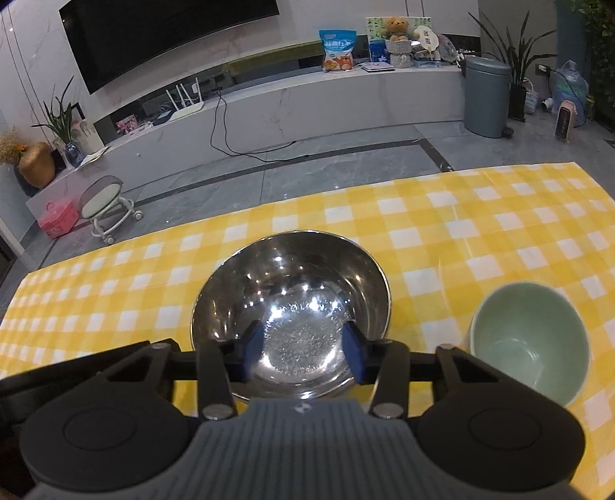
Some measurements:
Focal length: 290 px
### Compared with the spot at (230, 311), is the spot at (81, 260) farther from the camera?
yes

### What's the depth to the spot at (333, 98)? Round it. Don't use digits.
one hundred thirty centimetres

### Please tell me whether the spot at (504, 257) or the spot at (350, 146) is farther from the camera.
the spot at (350, 146)

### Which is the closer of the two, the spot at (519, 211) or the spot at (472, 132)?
the spot at (519, 211)

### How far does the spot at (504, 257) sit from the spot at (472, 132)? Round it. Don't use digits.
one hundred thirty-eight centimetres

